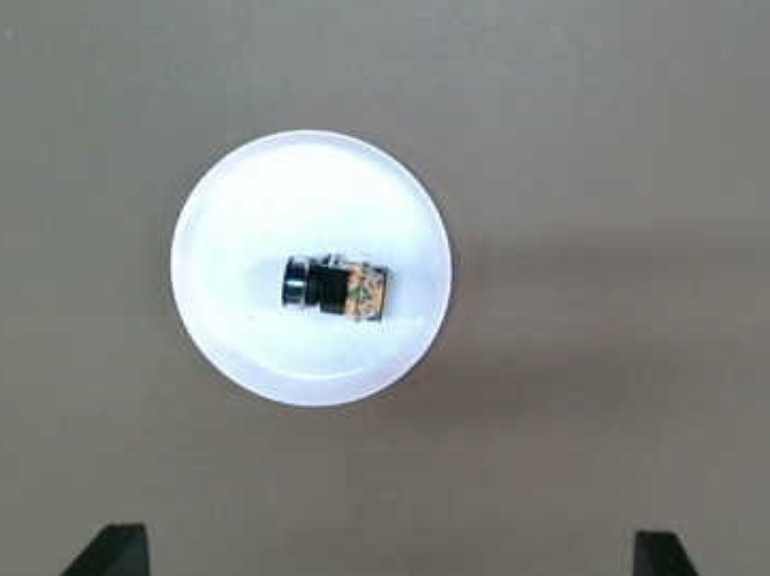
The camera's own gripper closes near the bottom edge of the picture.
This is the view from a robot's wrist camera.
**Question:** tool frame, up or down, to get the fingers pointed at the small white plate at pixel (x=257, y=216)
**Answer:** For pointing at the small white plate at pixel (x=257, y=216), the required vertical shift in the gripper's frame is up.

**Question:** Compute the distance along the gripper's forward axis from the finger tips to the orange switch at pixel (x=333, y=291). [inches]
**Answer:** It's 14.8 inches.

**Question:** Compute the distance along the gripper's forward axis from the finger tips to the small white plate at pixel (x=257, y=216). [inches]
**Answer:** It's 15.8 inches.

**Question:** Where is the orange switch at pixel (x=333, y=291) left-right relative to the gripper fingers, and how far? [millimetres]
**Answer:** Looks like 63 millimetres to the left.

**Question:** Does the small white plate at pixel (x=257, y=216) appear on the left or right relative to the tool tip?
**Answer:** It's left for the small white plate at pixel (x=257, y=216).

